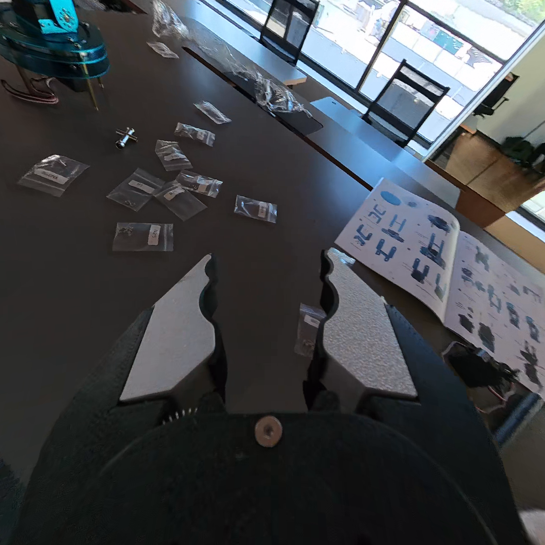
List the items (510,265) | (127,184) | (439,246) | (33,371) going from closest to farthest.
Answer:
(33,371) → (127,184) → (439,246) → (510,265)

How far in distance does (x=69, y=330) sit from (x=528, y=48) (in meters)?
3.315

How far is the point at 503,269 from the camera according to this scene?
19.00 inches

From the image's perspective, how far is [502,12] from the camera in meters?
2.029

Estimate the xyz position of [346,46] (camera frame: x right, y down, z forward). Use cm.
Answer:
(88.7, -271.6, 275.3)

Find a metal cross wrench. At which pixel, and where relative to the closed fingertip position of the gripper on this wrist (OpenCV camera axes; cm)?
(125, 137), offset (-20.9, -18.1, 17.5)

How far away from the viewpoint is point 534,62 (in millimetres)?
2307

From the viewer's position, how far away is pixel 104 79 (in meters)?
0.392

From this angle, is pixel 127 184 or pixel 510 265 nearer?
pixel 127 184

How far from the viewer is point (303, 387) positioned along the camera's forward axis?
0.775 ft

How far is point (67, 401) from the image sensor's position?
0.176 meters

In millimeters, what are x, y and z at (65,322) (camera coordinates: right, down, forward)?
(-182, 44, 201)

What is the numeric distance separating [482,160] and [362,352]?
12.109ft

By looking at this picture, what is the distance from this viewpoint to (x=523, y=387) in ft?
1.083

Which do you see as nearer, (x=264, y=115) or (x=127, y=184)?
(x=127, y=184)

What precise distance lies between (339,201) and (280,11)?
8.900 ft

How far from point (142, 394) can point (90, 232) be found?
0.260m

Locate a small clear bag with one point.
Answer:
(308, 327)

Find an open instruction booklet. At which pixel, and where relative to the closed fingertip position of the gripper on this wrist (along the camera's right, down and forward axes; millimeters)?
[442,259], offset (305, -10, 255)

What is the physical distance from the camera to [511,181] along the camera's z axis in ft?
7.361
